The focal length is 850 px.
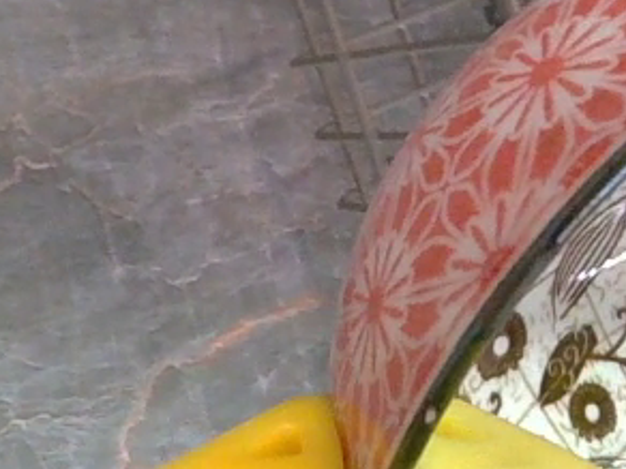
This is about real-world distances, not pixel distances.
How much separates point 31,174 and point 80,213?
0.02m

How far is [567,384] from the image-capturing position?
0.463ft

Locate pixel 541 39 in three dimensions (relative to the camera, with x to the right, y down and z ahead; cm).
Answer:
(2.2, -1.9, 7.9)

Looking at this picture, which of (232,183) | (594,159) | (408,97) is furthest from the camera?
(408,97)

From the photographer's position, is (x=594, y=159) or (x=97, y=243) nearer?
(x=594, y=159)

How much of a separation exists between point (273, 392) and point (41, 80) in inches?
6.20

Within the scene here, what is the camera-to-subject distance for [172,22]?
32.8cm

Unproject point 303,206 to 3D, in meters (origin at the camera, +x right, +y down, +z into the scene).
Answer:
(-0.004, -0.013, 0.365)

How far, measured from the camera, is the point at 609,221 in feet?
0.45

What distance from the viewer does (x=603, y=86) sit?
68 millimetres

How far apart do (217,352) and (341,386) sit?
0.27 m

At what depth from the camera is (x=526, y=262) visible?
0.209 ft

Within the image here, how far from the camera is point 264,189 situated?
13.97 inches

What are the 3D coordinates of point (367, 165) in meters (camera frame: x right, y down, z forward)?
(0.025, -0.031, 0.379)

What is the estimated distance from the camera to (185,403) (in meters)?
0.34

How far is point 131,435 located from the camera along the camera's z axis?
1.098 feet

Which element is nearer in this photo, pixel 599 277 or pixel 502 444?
pixel 502 444

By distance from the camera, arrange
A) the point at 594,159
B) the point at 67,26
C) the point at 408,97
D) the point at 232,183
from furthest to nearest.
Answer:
the point at 408,97 → the point at 232,183 → the point at 67,26 → the point at 594,159

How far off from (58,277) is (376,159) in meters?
0.14

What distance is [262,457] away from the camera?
3.17 inches

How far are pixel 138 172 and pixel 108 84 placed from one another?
0.115 ft

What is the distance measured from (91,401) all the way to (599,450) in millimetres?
225
